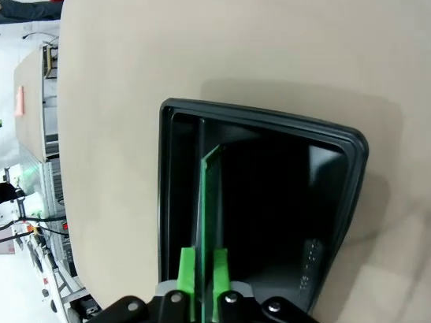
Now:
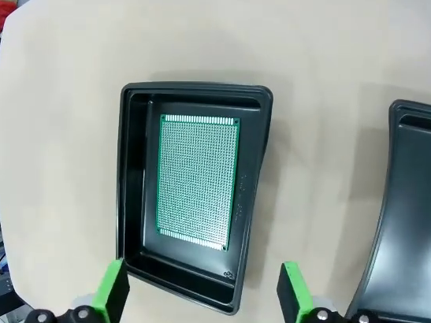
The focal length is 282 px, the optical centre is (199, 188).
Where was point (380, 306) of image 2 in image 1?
out of view
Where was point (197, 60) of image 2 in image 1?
[265, 65]
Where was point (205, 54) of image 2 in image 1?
[276, 58]
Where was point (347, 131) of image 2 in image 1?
out of view
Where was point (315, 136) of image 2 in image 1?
[424, 213]
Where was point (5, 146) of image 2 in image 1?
[67, 137]
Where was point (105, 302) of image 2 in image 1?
on the gripper
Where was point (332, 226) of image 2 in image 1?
out of view
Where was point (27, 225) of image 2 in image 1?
[88, 221]
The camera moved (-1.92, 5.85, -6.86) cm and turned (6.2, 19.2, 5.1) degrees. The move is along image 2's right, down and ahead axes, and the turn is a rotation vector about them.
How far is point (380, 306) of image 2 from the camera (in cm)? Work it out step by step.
Same point in image 1: out of view, so can't triangulate
Estimated depth ≈ 19.7 cm
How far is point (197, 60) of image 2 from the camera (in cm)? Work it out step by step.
Same point in image 1: (265, 65)
Lens distortion: too large to triangulate
Estimated depth ≈ 23.9 cm
